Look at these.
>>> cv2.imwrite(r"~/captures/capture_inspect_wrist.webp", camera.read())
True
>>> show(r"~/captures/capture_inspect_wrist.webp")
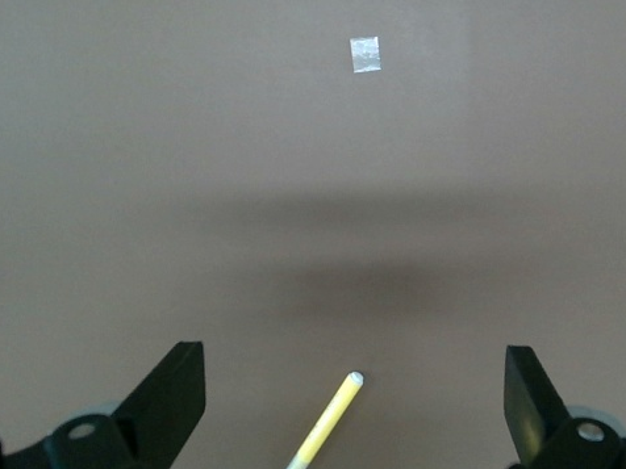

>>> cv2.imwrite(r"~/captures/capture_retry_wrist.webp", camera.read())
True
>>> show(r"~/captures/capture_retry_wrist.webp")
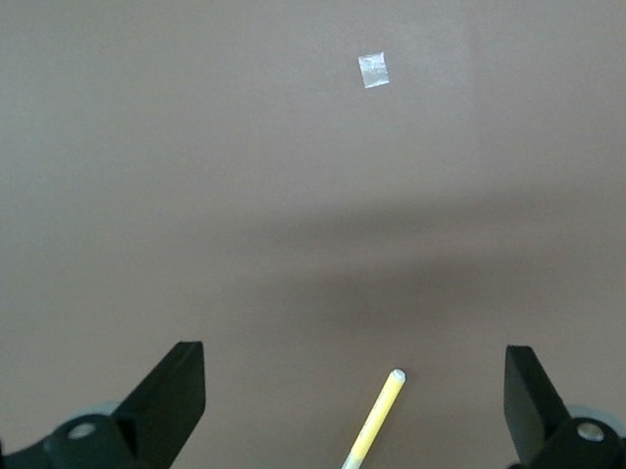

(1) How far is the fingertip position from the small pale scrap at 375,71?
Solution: It measures 35 cm.
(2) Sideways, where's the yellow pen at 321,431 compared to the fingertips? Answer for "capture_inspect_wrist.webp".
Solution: Just about 5 cm to the left.
